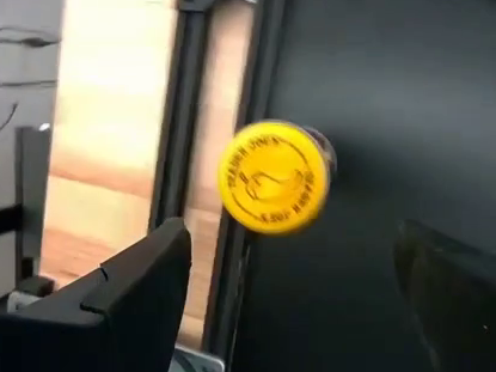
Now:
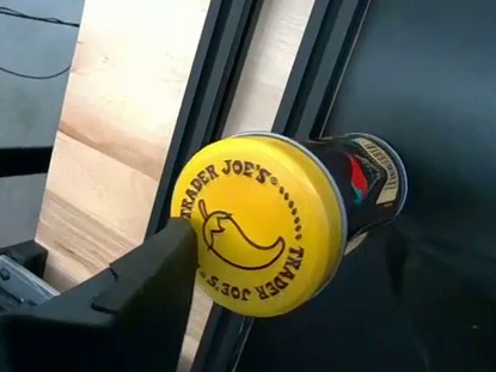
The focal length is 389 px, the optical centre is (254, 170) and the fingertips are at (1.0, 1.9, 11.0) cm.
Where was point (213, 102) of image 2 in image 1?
[185, 126]
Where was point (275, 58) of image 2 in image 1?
[224, 88]
